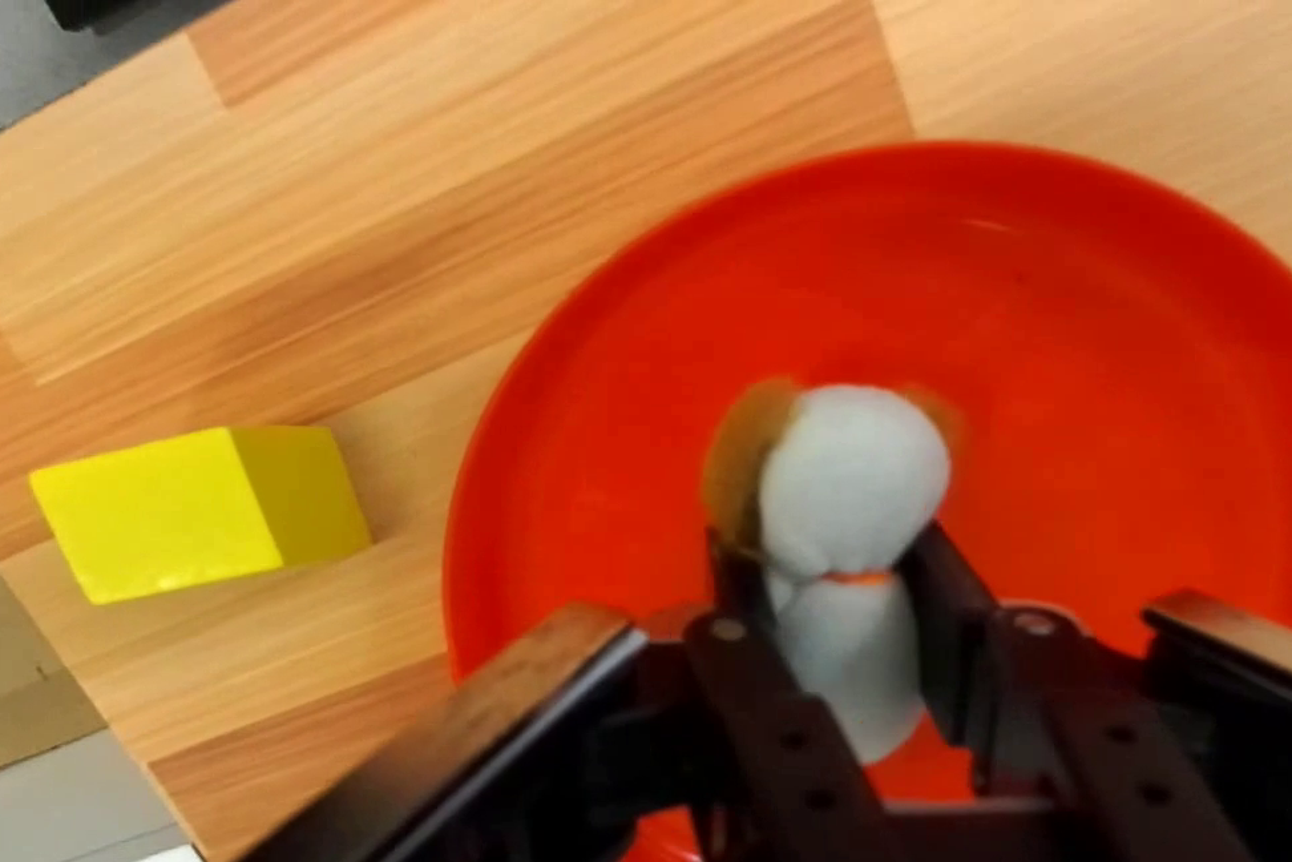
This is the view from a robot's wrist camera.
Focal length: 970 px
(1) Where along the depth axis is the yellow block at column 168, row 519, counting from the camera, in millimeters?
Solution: 180 mm
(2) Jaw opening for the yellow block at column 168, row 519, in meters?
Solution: 0.029 m
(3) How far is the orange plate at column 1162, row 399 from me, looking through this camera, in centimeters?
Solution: 19.0 cm
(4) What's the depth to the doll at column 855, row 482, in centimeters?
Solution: 15.5 cm
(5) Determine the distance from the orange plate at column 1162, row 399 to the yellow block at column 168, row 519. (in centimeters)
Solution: 19.0 cm
